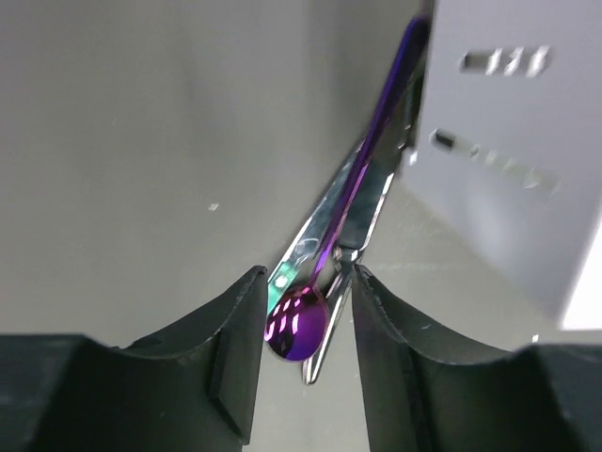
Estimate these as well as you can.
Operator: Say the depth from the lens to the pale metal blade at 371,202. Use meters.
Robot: 0.213
